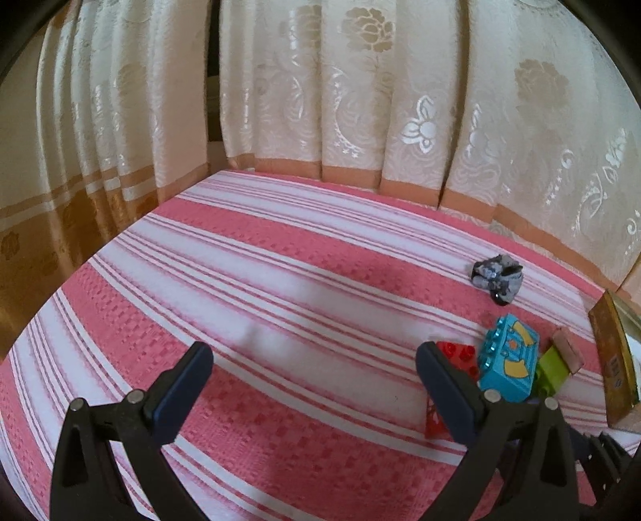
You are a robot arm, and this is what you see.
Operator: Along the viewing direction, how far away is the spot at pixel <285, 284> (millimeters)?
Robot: 204 millimeters
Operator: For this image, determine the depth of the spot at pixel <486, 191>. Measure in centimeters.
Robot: 27.5 centimeters
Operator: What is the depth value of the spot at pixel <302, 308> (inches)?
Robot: 7.3 inches
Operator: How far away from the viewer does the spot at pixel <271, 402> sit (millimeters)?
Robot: 130 millimeters
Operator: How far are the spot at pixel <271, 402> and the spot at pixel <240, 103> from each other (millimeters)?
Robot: 428 millimeters
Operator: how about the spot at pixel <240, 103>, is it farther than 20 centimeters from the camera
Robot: yes
